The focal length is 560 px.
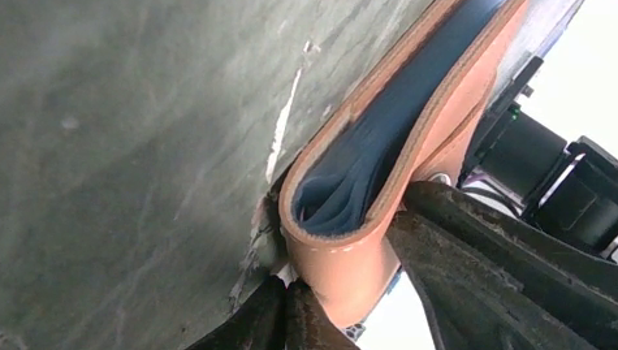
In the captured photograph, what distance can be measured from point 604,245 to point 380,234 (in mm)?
389

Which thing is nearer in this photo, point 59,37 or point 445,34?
point 59,37

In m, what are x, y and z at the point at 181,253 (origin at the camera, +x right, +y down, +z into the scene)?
(-0.019, 0.012, 0.083)

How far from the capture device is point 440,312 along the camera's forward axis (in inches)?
5.21

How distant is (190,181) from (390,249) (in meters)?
0.082

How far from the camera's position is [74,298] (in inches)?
2.48

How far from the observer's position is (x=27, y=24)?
0.119 feet

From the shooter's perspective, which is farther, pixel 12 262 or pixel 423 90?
pixel 423 90

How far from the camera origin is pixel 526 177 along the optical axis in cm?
46.5

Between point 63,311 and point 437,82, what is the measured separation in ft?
0.273

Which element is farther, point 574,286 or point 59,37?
point 574,286

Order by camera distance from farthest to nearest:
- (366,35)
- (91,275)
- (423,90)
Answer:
(423,90), (366,35), (91,275)

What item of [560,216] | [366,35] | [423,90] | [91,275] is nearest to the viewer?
[91,275]

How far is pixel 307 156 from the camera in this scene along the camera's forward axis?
101 millimetres

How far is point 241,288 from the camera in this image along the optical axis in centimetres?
12.8

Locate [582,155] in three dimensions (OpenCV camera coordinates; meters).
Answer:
(0.222, -0.015, 0.457)

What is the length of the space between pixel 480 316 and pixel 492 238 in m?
0.020

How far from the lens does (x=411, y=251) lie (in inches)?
5.25

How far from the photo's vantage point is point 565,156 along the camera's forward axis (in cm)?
45.9

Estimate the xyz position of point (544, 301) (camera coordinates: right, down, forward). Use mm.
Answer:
(55, 30, 129)

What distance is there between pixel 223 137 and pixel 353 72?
37 mm

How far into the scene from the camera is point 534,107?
78.9 cm
